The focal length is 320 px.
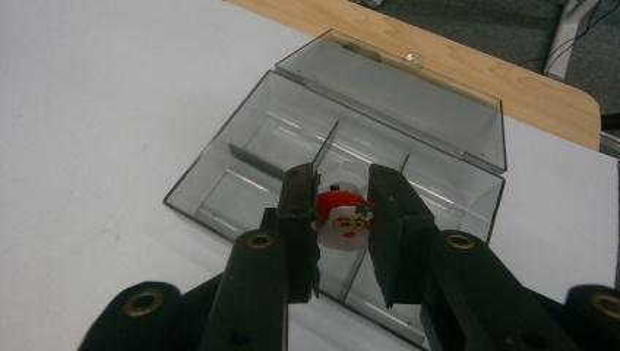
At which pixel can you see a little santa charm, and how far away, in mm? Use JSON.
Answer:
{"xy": [344, 217], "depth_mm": 87}

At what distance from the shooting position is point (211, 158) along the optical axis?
21.6 cm

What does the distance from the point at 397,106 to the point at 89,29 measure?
301mm

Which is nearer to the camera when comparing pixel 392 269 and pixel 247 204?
pixel 392 269

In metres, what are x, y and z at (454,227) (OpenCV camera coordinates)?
(0.108, 0.039, 0.238)

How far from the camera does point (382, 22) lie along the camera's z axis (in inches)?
14.47

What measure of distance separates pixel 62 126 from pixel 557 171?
0.416 m

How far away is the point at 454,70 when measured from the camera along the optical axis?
0.342 meters

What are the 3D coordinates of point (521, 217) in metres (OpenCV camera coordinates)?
(0.168, 0.033, 0.251)

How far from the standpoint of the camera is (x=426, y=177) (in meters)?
0.244

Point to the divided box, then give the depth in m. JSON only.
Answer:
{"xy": [220, 182], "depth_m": 0.242}

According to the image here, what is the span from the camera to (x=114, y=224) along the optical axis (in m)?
0.224

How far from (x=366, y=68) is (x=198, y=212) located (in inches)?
8.03

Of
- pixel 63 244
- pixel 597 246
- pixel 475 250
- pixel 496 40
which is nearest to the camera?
pixel 475 250

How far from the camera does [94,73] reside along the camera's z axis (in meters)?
0.280

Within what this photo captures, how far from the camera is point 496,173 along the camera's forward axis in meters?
0.216

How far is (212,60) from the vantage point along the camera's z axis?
0.297 m

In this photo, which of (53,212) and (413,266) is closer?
(413,266)

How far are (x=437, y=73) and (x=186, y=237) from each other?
276 mm
